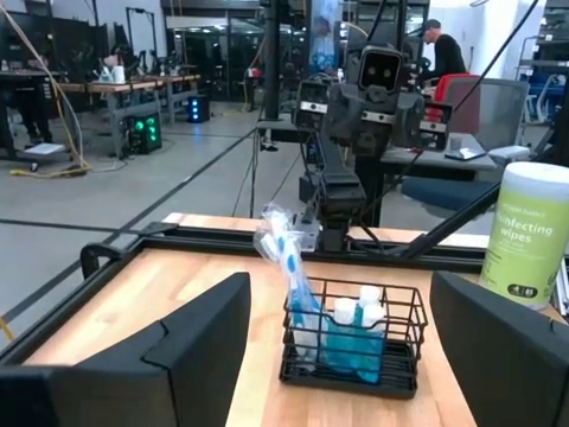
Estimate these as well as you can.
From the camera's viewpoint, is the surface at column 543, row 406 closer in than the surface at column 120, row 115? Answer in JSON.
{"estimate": true}
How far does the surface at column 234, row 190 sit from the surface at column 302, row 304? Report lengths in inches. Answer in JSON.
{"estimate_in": 130.9}
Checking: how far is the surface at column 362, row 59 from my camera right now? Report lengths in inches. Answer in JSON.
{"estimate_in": 18.0}
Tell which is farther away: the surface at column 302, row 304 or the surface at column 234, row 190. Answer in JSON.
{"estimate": "surface at column 234, row 190"}
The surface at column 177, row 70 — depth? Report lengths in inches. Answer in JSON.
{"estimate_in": 219.9}
